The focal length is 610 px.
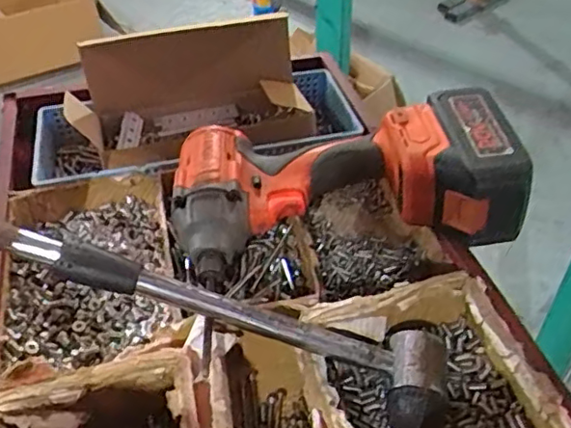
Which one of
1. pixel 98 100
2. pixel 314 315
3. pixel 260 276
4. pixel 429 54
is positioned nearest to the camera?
pixel 314 315

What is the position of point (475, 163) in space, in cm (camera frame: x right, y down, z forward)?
(12.9, -3.4, 41.1)

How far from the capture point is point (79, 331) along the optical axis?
0.457 meters

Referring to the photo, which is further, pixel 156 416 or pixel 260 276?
pixel 260 276

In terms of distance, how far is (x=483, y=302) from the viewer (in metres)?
0.405

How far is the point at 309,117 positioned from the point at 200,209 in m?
0.193

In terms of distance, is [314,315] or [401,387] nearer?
[401,387]

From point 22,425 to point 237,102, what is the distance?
15.08 inches

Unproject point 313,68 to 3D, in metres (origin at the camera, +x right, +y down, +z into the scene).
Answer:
(0.030, -0.155, 0.648)

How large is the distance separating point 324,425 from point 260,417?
6.8cm

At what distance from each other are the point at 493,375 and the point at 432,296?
0.210 feet

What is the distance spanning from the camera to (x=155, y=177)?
532mm

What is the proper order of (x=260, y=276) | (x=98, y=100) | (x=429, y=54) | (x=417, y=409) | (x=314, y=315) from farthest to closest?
1. (x=429, y=54)
2. (x=98, y=100)
3. (x=260, y=276)
4. (x=314, y=315)
5. (x=417, y=409)

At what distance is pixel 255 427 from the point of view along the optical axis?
0.405 m

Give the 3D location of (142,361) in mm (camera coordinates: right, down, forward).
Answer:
(-89, 91, 375)

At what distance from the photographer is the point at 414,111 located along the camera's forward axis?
45.0 centimetres

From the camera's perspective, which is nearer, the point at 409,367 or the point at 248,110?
the point at 409,367

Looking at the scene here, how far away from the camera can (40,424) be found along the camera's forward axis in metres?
0.363

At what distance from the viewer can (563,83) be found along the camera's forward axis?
1838mm

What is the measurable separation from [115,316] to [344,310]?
0.183 meters

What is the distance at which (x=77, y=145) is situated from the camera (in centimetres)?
61.5

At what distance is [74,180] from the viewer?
20.50 inches

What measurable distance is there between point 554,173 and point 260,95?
1213 mm
